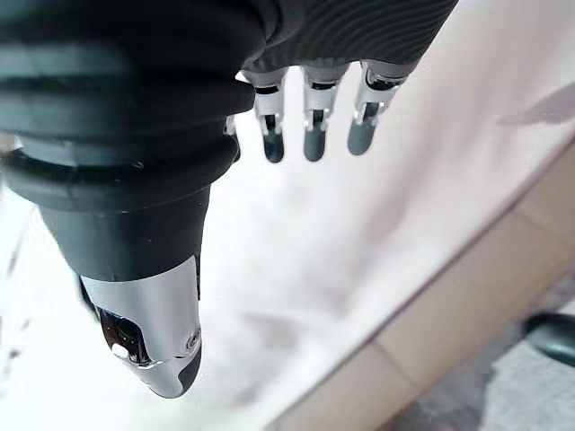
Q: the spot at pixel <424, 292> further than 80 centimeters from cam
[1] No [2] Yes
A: [1]
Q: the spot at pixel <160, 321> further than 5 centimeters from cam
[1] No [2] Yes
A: [2]
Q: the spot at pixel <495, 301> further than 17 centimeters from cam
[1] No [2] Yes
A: [2]
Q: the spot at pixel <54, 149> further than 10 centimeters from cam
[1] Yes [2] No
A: [2]
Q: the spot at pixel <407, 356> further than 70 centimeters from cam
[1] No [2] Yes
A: [1]
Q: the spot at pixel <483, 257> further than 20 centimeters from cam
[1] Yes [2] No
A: [1]
